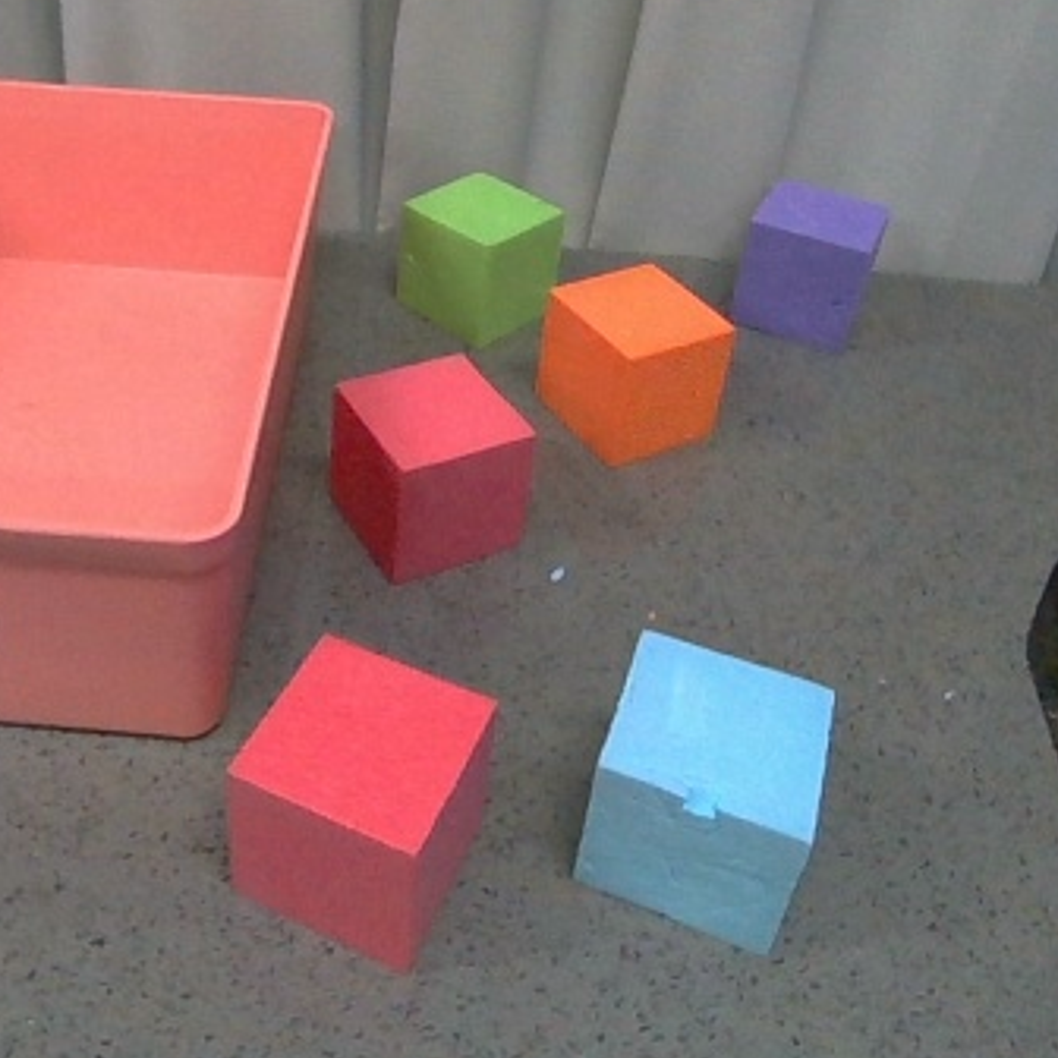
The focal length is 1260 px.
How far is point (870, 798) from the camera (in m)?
0.422
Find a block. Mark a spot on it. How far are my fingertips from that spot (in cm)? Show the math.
Where the fingertips would meet: at (506, 598), depth ≈ 10.2 cm
Block: at (357, 785), depth ≈ 34.6 cm
Ahead = object depth - fingertip depth = 34.6 - 10.2 = 24.4 cm
Right of the fingertips ≈ -1.6 cm
Down from the fingertips ≈ 9.6 cm
Straight-line distance = √(ahead² + right² + down²) = √(24.4² + (-1.6)² + 9.6²) = 26.3 cm
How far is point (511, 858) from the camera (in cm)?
39.6
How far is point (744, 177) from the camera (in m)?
0.714
